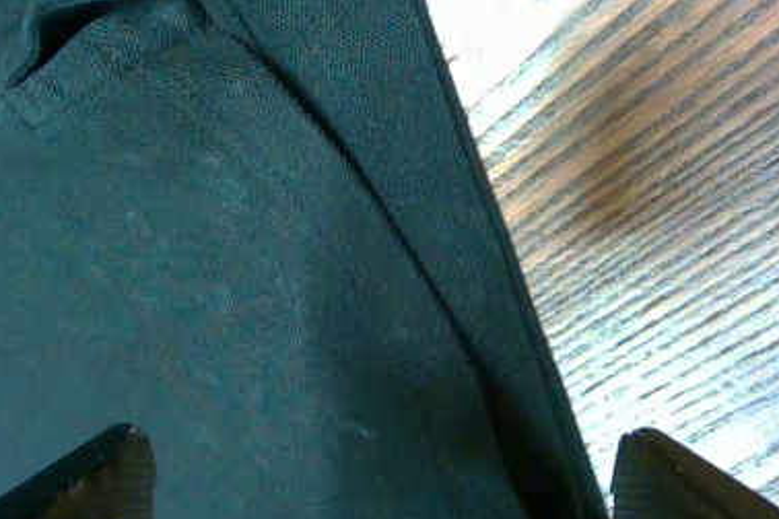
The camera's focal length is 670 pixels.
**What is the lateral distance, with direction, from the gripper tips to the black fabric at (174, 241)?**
left: 4.8 cm

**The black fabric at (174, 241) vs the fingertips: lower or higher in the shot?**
higher

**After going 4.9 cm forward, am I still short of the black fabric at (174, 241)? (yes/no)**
yes

